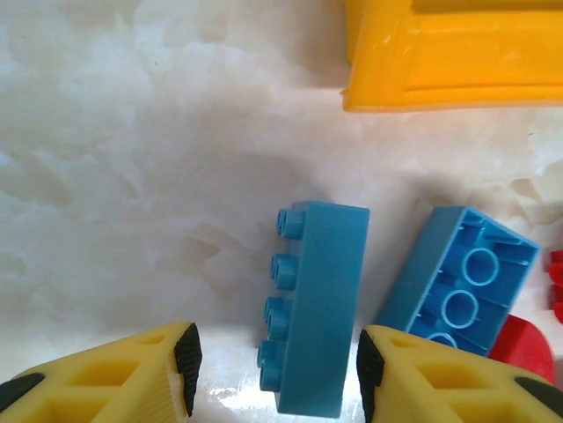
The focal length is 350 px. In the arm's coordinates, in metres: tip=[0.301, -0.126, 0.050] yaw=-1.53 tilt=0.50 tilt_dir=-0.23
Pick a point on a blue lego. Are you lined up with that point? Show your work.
Blue lego: pixel (305, 350)
Spot straight below the gripper: (275, 334)
Gap right in the picture ≈ 0.008 m
Gap up in the picture ≈ -0.004 m
Picture right, in the arm's axes = (cos(yaw), sin(yaw)) = (cos(-1.53), sin(-1.53)) = (0.041, -0.999)
Picture up, in the arm's axes = (-sin(yaw), cos(yaw)) = (0.999, 0.041)
Move = gap right * picture right + gap up * picture up = 0.008 * (0.041, -0.999) + (-0.004) * (0.999, 0.041) = (-0.004, -0.008) m
Goal = tip + move = (0.301, -0.126) + (-0.004, -0.008) = (0.297, -0.134) m
Distance to move = sqrt((-0.004)^2 + (-0.008)^2) = 0.009 m
Lined up (within 0.02 m)? 0.009 < 0.02, so yes
